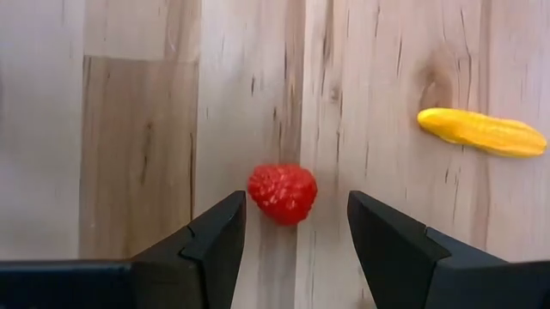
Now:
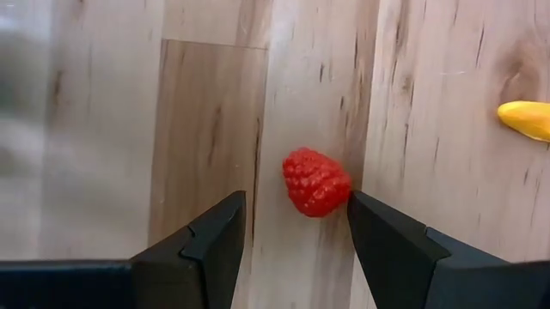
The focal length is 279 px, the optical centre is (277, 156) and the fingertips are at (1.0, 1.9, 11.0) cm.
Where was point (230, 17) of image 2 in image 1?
[157, 32]
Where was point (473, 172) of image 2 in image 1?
[401, 174]
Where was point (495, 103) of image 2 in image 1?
[415, 110]
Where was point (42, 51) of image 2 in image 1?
out of view
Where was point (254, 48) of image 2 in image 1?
[184, 64]
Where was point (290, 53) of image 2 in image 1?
[221, 68]
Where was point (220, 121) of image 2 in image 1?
[152, 138]
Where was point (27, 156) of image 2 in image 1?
out of view
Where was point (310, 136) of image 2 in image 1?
[246, 149]
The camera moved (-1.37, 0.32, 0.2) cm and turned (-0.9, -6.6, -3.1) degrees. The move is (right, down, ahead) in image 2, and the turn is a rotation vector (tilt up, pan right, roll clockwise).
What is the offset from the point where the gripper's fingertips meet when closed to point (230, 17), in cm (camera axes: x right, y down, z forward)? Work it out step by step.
In image 1: (157, 32)
Lens distortion: small
With the camera's turn undone = (157, 32) rotated by (0.9, 6.6, 3.1) degrees = (199, 27)
Disparity in x = 199 - 230 = -31 px
Pixels from centre = 199 - 277 = -78 px
Depth = (focal length * move right - pixels from centre * move ahead) / disparity = (279 * (-1.37) - (-78) * 0.2) / (-31) = (-382.23 - (-15.6)) / (-31) = -366.63 / (-31) = 11.8 cm
Right of the camera = (x - centre x) * depth / focal length = (230 - 277) * 11.8 / 279 = -2.0 cm
Down from the camera = (y - centre y) * depth / focal length = (17 - 156) * 11.8 / 279 = -5.9 cm
Offset = (right, down, depth) - fingertips = (-2.0, -5.9, 11.8) - (1.0, 1.9, 11.0) = (-3.0, -7.8, 0.8) cm
Between the fingers? no
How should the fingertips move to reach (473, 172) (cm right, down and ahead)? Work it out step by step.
In image 1: (401, 174)
Lens distortion: small
With the camera's turn undone = (401, 174) rotated by (0.9, 6.6, 3.1) degrees = (440, 179)
Disparity in x = 440 - 473 = -33 px
Pixels from centre = 440 - 277 = 163 px
Depth = (focal length * move right - pixels from centre * move ahead) / disparity = (279 * (-1.37) - 163 * 0.2) / (-33) = (-382.23 - 32.6) / (-33) = -414.83 / (-33) = 12.6 cm
Right of the camera: about 9.0 cm
Down from the camera: about 0.7 cm
Offset = (right, down, depth) - fingertips = (9.0, 0.7, 12.6) - (1.0, 1.9, 11.0) = (8.0, -1.2, 1.6) cm
Between the fingers? no
